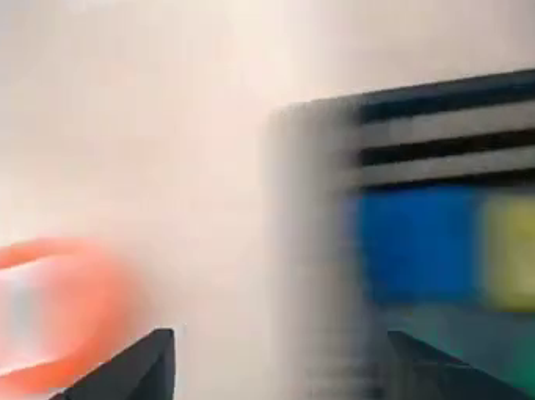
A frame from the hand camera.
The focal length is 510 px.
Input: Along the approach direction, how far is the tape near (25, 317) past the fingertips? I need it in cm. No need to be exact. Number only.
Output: 8
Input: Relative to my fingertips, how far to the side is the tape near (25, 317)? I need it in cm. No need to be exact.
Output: 9 left
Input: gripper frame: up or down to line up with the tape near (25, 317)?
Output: down
